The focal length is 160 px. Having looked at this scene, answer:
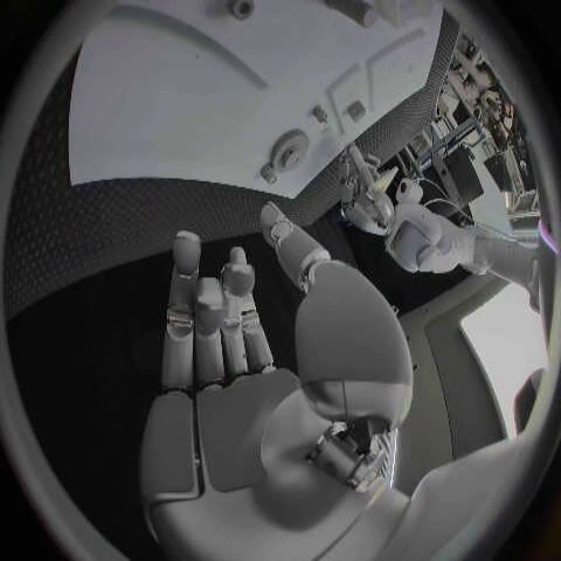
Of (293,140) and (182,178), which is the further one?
(293,140)

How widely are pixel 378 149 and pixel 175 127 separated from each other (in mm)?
505

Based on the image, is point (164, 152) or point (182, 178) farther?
point (182, 178)

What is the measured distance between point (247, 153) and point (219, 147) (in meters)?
0.040

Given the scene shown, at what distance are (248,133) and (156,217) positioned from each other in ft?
0.447

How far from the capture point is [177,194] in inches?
6.03

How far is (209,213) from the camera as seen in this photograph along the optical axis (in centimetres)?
22.3

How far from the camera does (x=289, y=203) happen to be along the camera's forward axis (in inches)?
14.96

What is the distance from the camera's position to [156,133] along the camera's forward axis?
0.270 feet

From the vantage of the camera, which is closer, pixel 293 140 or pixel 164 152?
pixel 164 152

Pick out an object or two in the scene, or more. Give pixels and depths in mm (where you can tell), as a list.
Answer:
- toothed disc (286, 151): 181 mm
- board (152, 105)
- black mat (70, 258)

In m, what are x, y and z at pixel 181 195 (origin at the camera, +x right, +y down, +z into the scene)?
(-0.114, -0.082, 0.160)

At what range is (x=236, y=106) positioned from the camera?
4.20 inches

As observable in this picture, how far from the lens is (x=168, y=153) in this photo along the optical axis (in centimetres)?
10.5

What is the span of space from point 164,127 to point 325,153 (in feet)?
0.885

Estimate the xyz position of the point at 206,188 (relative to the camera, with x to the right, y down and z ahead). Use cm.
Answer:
(-8.9, -9.3, 17.7)

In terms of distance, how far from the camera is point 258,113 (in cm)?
12.5

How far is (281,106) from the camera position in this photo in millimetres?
129
